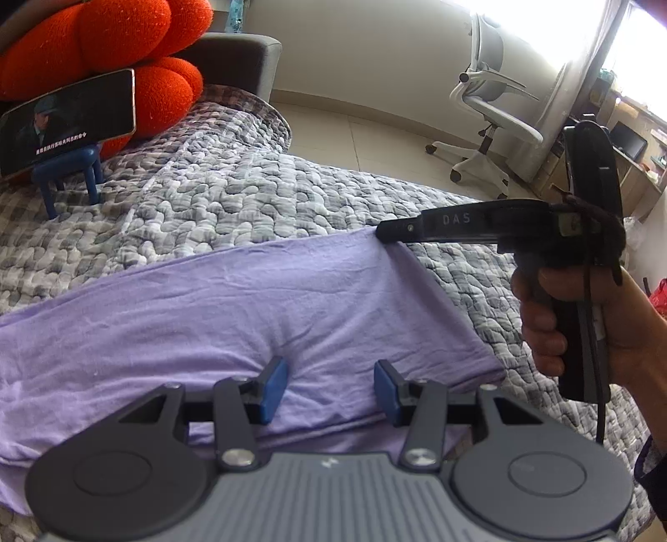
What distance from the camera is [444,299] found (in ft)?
0.715

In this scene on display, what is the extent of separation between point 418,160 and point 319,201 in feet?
4.981

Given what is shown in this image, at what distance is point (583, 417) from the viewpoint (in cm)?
19.1

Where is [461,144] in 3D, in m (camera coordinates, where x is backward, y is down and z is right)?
(-1.938, -1.087, 0.966)

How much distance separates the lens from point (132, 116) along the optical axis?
222mm

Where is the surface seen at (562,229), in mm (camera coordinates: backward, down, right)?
(-130, -35, 126)

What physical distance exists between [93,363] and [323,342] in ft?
0.440

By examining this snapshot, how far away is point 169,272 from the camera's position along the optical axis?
18.0cm

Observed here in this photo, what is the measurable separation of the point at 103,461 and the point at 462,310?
0.249 metres

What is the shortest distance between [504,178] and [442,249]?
1765mm

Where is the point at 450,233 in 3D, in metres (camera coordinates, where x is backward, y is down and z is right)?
(-0.174, -0.036, 0.073)

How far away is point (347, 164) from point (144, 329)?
1.313 m

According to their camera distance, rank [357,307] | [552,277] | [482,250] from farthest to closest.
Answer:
1. [482,250]
2. [357,307]
3. [552,277]

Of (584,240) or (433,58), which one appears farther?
(433,58)

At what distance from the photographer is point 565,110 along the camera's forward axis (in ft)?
4.462

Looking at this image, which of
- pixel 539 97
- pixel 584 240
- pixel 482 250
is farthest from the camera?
pixel 539 97

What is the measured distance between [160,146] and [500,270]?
42.7cm

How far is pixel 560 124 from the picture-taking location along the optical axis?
1.441 m

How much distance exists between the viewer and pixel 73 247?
0.200 metres

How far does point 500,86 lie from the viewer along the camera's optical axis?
1303 millimetres

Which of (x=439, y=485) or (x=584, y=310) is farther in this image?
(x=584, y=310)

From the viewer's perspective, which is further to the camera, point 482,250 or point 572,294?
point 482,250

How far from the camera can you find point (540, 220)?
0.133 m
